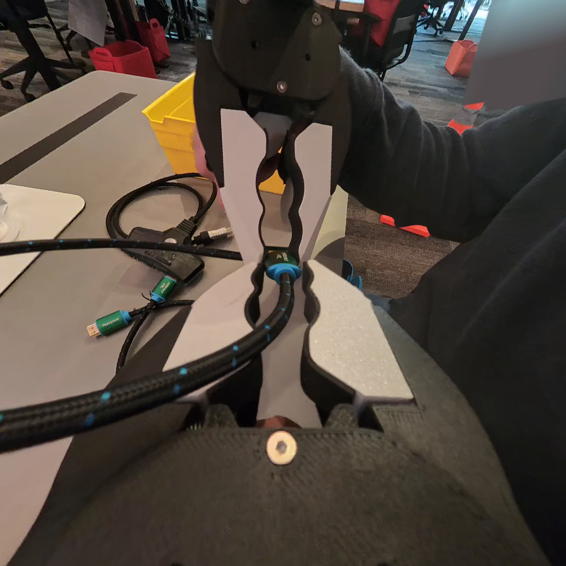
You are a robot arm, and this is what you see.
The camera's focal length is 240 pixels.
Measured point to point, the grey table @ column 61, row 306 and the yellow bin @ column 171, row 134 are eleven inches apart.
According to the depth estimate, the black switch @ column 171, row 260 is twelve inches from the camera.
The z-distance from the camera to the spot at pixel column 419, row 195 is eleven inches.
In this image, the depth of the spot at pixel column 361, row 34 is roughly seventy inches.
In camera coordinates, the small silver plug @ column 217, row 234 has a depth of thirteen inches.
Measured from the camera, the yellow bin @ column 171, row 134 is fifteen inches away.
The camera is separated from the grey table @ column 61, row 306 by eleven inches.
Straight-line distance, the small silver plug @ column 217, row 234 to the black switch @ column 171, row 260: three inches.
